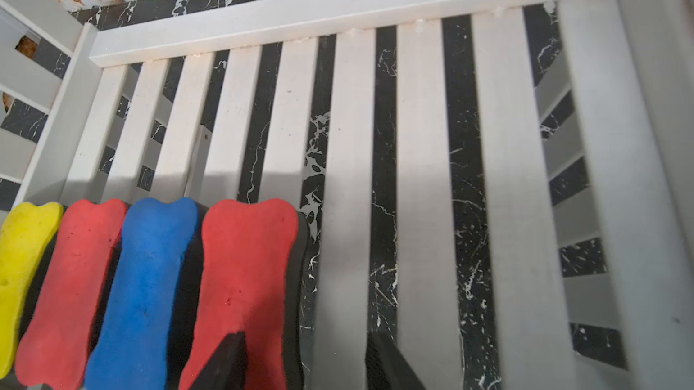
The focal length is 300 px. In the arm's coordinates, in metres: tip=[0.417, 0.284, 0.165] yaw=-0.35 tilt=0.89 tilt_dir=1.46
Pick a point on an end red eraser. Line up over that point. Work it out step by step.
End red eraser: pixel (249, 276)
Where the gripper would land: (322, 343)
Offset right in the picture ≈ -0.019 m
Offset up in the picture ≈ 0.020 m
Picture right, in the arm's axes = (cos(yaw), sin(yaw)) = (cos(-0.35), sin(-0.35)) = (0.939, -0.343)
Picture up, in the arm's axes = (-sin(yaw), cos(yaw)) = (0.343, 0.939)
Move = offset right × picture right + offset up × picture up = -0.019 × (0.939, -0.343) + 0.020 × (0.343, 0.939) = (-0.011, 0.025) m
New position = tip + move = (0.417, 0.284) + (-0.011, 0.025) = (0.406, 0.309) m
Distance to move = √((-0.011)² + 0.025²) = 0.027 m
Lined up before the move (within 0.02 m)? 0.027 ≥ 0.02, so no
